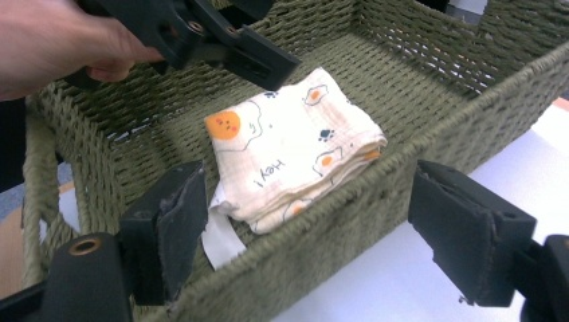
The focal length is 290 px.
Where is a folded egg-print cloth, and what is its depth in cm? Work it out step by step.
Position in the image: (295, 152)
Edges: (216, 188), (351, 103)
Apparent size = sqrt((351 - 216)^2 + (188 - 103)^2) = 160 px
Actual size ≈ 14.8 cm
Distance from the camera = focal length * actual size / apparent size = 290 * 14.8 / 160 = 26.8 cm
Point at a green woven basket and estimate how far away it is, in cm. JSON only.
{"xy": [348, 222], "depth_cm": 15.3}
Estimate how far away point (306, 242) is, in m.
0.136
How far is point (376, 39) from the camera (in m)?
0.400
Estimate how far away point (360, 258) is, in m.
0.228
